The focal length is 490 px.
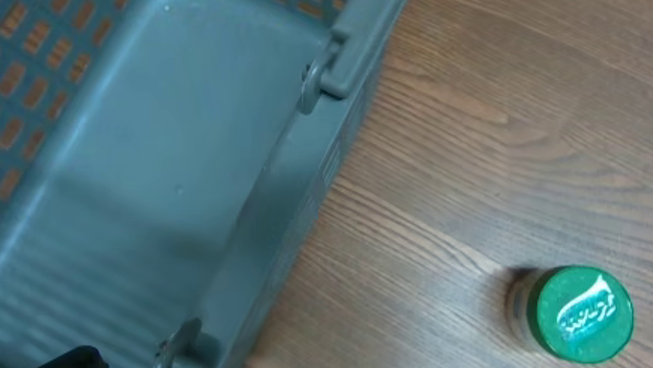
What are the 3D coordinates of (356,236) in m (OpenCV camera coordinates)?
(0.027, 0.046, 0.421)

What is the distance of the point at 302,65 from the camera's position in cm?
44.8

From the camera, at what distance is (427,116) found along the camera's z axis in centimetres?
43.8

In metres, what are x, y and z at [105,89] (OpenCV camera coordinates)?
(-0.198, -0.085, 0.460)

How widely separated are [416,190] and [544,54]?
0.575ft

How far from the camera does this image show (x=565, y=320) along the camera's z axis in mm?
308

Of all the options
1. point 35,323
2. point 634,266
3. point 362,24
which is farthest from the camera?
point 35,323

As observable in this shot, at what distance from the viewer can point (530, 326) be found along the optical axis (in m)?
0.322

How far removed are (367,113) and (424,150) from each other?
62 mm

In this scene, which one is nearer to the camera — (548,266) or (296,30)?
(548,266)

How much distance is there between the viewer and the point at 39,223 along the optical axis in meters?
0.438

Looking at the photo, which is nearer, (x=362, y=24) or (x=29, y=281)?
(x=362, y=24)

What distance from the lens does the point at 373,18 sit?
156 mm

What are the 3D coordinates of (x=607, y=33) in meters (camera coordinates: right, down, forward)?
(0.262, -0.140, 0.437)

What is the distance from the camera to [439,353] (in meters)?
0.392

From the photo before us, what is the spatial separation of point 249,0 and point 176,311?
28.3cm

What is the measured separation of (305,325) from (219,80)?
0.755ft

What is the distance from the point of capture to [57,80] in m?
0.424

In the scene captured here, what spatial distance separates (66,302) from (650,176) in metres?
0.512

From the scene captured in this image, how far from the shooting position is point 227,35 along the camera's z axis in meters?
0.463

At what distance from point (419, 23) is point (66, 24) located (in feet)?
0.977

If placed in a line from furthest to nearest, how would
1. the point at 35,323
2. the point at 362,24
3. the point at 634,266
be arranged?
the point at 35,323 → the point at 634,266 → the point at 362,24
